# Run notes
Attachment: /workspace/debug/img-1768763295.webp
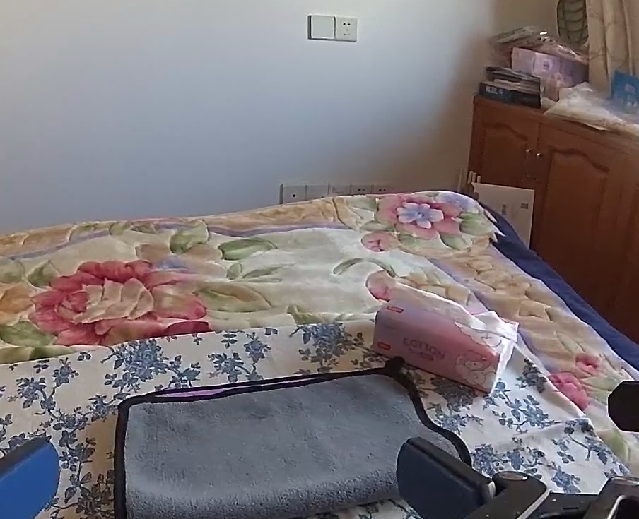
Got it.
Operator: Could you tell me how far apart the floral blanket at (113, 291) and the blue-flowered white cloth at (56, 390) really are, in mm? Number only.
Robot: 286
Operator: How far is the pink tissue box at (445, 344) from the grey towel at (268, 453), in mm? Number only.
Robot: 241
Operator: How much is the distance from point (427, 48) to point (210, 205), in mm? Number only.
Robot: 1006
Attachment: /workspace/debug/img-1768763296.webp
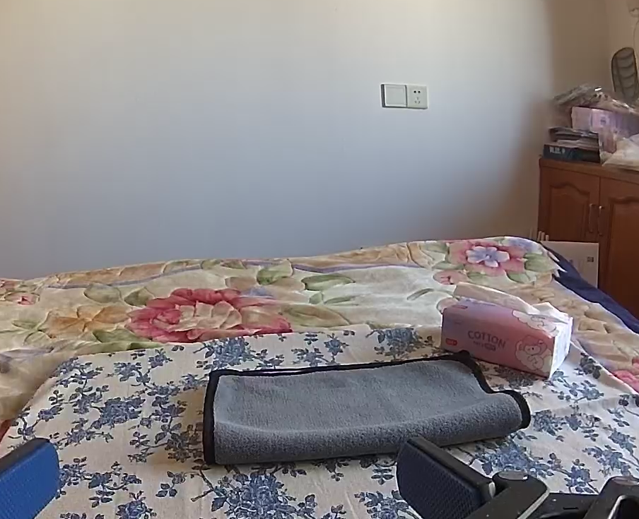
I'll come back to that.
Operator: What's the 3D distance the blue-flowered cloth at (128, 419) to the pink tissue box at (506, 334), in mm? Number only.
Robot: 448
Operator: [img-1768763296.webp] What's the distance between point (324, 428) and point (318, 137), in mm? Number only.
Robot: 1537
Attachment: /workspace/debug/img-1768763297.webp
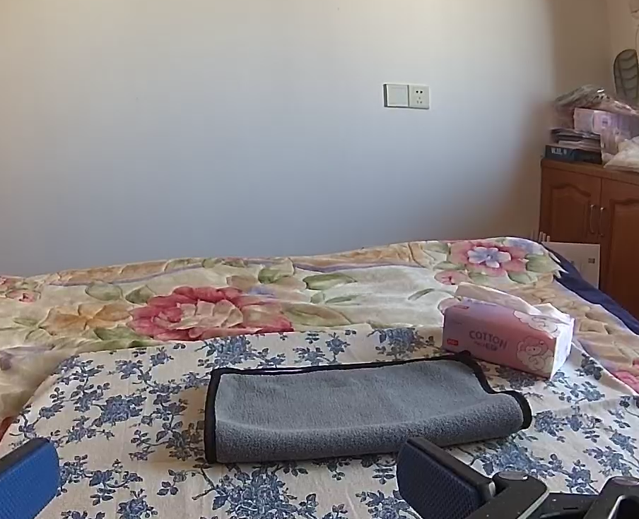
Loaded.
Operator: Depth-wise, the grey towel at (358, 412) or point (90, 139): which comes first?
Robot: grey towel at (358, 412)
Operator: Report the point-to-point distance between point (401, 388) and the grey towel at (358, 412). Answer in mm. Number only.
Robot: 75
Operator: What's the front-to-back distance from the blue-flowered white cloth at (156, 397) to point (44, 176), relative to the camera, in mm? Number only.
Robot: 1171
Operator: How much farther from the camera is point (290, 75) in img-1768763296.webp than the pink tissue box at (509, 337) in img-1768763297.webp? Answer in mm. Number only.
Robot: 1191
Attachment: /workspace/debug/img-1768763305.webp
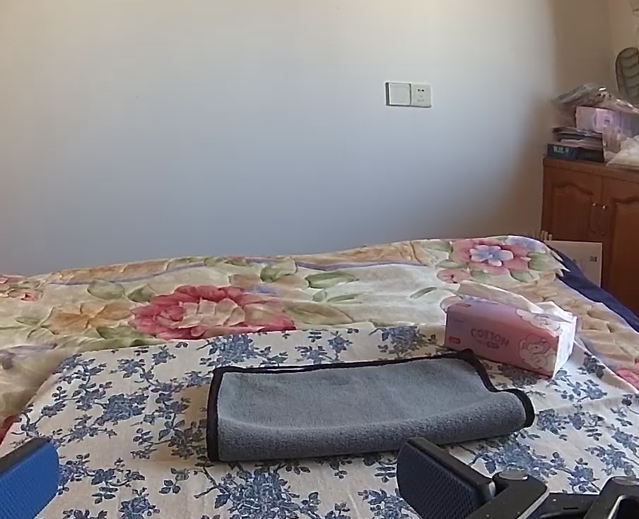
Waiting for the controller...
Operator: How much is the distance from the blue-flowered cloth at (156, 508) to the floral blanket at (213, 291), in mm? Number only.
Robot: 628
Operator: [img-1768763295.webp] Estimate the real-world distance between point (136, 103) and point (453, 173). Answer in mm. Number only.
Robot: 1237
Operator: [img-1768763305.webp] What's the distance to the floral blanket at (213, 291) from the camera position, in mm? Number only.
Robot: 959
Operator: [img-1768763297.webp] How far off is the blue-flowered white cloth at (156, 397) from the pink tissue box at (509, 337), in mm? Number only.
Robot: 423
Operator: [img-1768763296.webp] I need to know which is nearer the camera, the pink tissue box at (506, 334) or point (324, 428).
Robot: point (324, 428)
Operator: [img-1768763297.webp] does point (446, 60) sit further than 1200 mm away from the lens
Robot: Yes
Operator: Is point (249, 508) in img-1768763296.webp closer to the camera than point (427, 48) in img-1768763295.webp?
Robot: Yes
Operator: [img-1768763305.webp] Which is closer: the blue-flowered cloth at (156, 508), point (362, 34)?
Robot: blue-flowered cloth at (156, 508)
